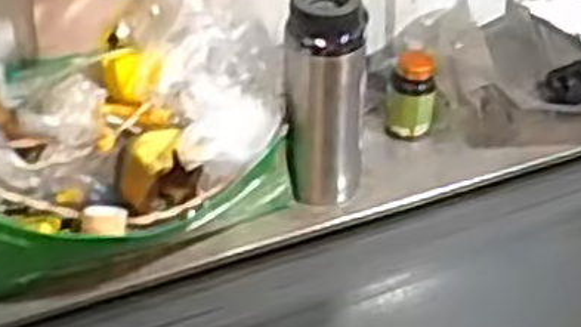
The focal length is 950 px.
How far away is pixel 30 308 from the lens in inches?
36.11

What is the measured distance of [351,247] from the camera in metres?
1.013

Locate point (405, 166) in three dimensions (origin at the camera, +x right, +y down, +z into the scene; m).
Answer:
(0.129, 0.003, 1.062)

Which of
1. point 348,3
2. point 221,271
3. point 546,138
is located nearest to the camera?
point 348,3

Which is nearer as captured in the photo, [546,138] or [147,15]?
[147,15]

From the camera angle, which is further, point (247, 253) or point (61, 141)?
point (247, 253)

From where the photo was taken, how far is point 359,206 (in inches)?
40.43

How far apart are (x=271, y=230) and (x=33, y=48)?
0.298 meters

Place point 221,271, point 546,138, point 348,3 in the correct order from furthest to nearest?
point 546,138
point 221,271
point 348,3

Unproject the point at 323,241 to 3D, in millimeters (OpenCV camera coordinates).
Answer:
(35, 83, 1018)

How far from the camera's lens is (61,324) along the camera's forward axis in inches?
35.92

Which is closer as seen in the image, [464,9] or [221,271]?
[221,271]

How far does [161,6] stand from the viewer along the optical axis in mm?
941

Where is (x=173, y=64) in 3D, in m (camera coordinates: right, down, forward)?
(-0.110, -0.095, 0.935)

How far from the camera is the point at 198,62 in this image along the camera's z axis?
93.0 centimetres

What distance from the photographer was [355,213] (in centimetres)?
102.7

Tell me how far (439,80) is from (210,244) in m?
0.319

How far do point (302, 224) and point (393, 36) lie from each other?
282mm

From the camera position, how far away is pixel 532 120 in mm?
1106

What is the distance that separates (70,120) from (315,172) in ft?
0.819

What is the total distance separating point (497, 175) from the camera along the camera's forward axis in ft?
3.511

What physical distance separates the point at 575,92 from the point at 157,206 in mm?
526

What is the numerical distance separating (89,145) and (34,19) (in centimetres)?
15.6
